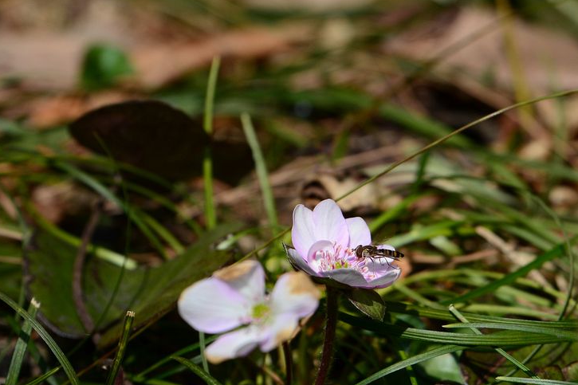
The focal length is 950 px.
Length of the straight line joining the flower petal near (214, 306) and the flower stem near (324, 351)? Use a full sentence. The straight-line distance between the flower petal near (214, 306) and the flower stem near (324, 351) is 0.025 m.
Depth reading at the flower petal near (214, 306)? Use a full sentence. From the lens, the flower petal near (214, 306) is about 0.148 m away.
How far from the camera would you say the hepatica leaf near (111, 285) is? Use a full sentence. The hepatica leaf near (111, 285) is at a depth of 0.225 m.
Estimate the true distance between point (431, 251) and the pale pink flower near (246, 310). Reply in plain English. Straight-line distance, point (431, 251) to the pale pink flower near (246, 310): 0.102 m.
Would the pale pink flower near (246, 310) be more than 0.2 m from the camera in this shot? No.
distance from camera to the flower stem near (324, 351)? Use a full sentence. In camera coordinates, the flower stem near (324, 351) has a depth of 0.165 m.
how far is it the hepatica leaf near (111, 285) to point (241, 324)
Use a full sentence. The Euclidean distance from the hepatica leaf near (111, 285) to point (241, 324) measures 0.086 m.
